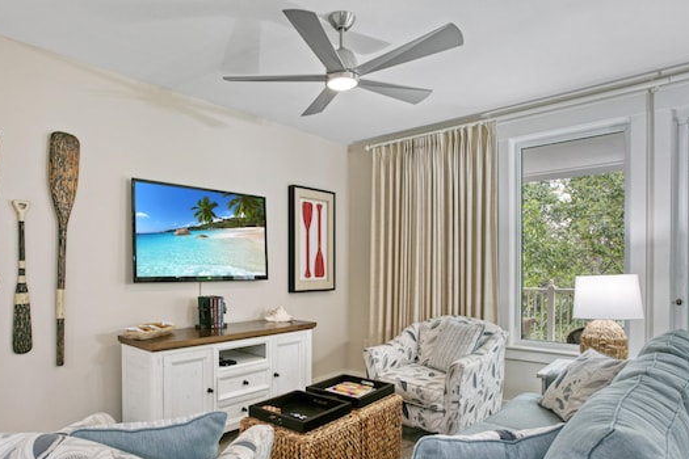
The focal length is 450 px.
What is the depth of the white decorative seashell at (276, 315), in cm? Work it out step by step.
Edge pixels: (263, 318), (291, 316)
Actual span ≈ 24.3 cm
Apparent span = sqrt((291 - 263)^2 + (318 - 316)^2) = 28 px
Depth = focal length * actual span / apparent span = 450 * 24.3 / 28 = 390.5 cm
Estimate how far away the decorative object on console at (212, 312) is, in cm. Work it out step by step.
Edge pixels: (211, 295), (211, 330)
Actual span ≈ 26.7 cm
Apparent span = 330 - 295 = 35 px
Depth = focal length * actual span / apparent span = 450 * 26.7 / 35 = 343.3 cm
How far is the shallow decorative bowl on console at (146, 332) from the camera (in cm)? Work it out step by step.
Edge pixels: (119, 335), (174, 326)
Actual span ≈ 37.8 cm
Apparent span = sqrt((174 - 119)^2 + (335 - 326)^2) = 56 px
Depth = focal length * actual span / apparent span = 450 * 37.8 / 56 = 303.8 cm
